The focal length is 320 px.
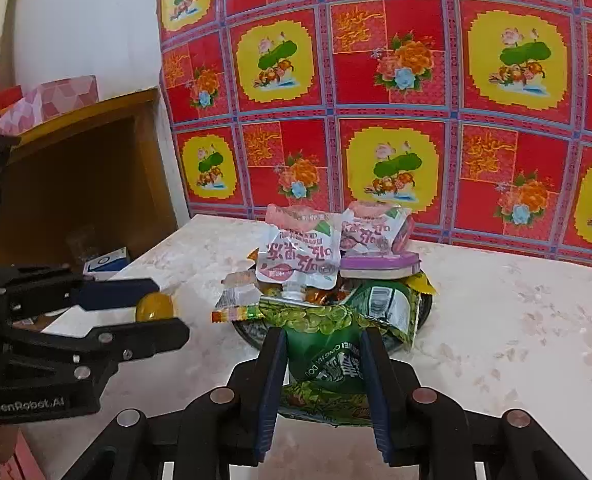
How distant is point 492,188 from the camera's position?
0.310 metres

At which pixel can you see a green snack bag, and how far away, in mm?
(325, 361), 111 mm

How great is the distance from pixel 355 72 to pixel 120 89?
1.593ft

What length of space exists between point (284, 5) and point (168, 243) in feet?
1.192

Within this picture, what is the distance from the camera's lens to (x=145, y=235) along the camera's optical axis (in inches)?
24.00

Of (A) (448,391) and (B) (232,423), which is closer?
(B) (232,423)

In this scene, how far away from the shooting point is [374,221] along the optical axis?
0.306 metres

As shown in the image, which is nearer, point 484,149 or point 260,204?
point 484,149

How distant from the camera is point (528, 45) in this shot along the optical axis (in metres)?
0.213

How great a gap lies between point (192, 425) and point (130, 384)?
199 millimetres

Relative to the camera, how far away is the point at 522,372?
0.561 feet

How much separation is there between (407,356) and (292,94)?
331 millimetres

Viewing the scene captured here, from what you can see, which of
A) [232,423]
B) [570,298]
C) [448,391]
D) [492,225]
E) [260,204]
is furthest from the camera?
[260,204]

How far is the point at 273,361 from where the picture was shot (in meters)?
0.096

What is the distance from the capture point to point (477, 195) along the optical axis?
1.058 feet

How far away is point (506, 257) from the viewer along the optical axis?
0.998 ft

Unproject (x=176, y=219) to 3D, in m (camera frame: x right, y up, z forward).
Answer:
(-0.240, 0.042, 0.599)

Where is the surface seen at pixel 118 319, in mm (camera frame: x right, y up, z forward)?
(-191, -81, 290)
